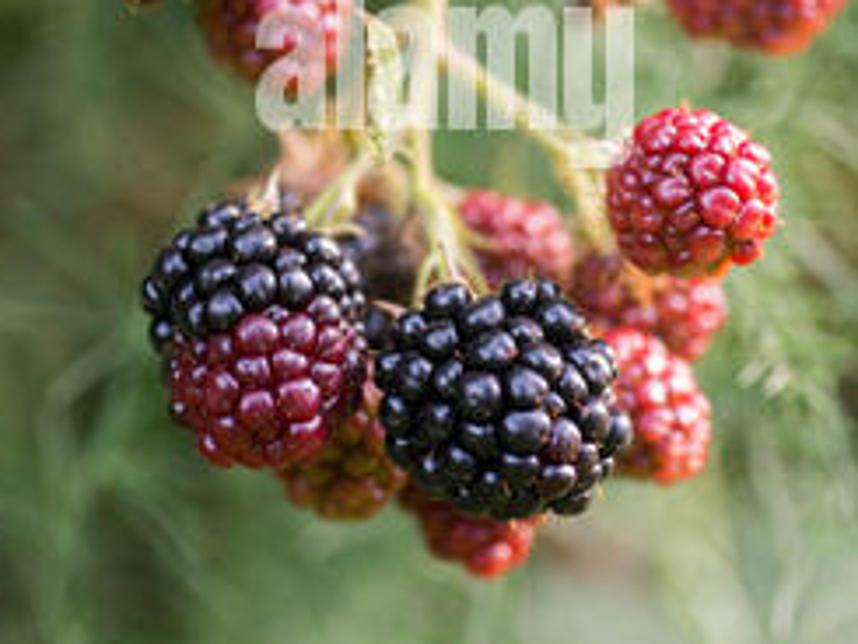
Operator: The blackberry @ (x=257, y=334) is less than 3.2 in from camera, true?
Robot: nope
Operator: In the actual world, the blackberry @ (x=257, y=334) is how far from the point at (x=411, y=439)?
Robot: 0.5 in
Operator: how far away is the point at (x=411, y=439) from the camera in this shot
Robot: 7.0 in
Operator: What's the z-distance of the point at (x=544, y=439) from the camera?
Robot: 6.9 in
